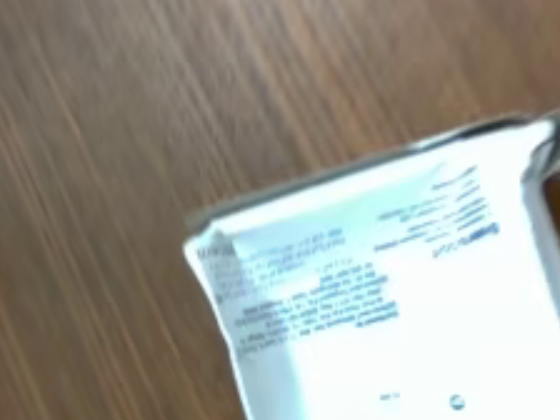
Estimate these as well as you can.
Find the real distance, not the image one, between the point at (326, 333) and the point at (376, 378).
1.3 cm.
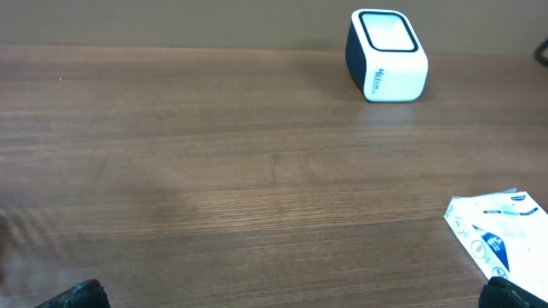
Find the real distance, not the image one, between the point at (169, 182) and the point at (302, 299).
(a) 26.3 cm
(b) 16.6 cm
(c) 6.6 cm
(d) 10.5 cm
(b)
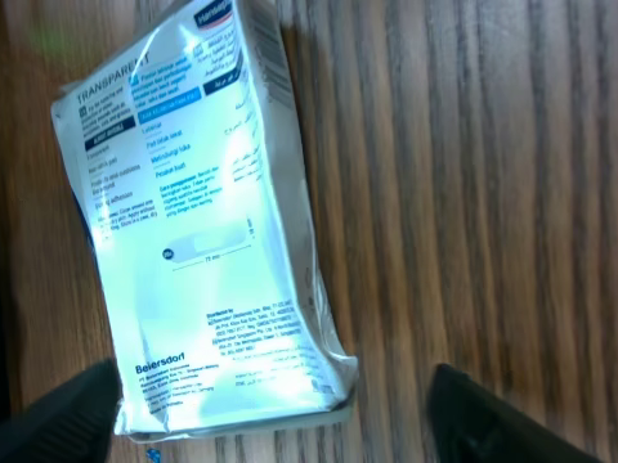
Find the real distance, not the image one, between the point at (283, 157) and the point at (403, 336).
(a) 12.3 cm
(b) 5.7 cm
(b)
